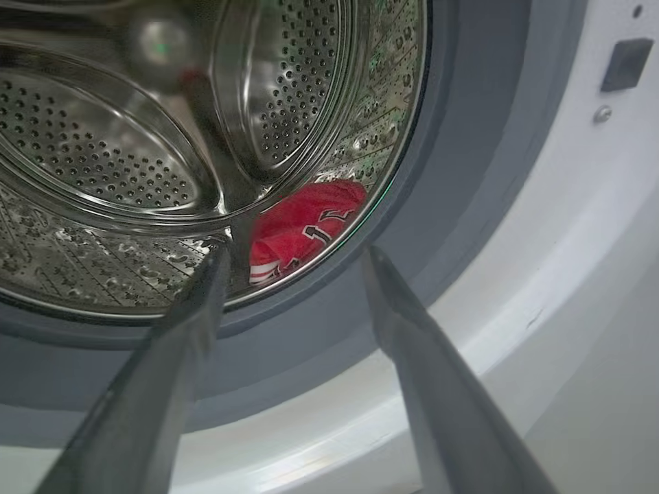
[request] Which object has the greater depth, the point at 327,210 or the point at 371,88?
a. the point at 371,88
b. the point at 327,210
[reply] a.
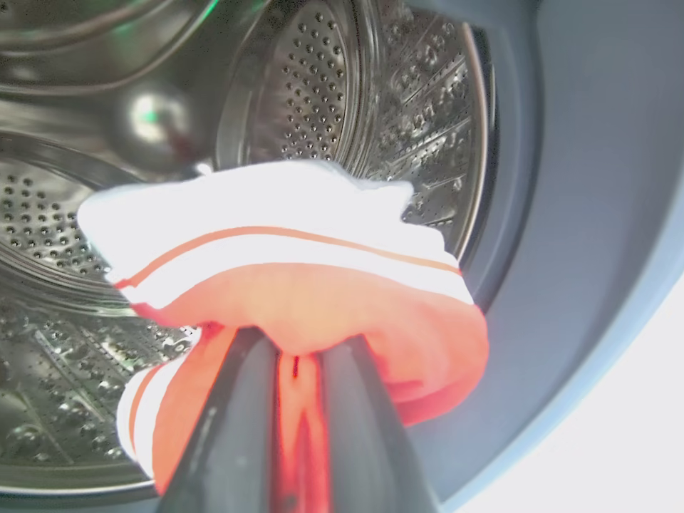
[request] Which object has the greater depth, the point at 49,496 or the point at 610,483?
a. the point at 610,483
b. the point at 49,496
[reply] a.
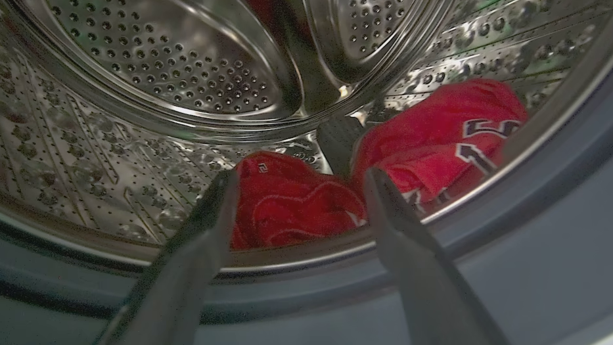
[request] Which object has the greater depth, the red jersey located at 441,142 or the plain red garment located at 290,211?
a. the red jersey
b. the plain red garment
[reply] b.
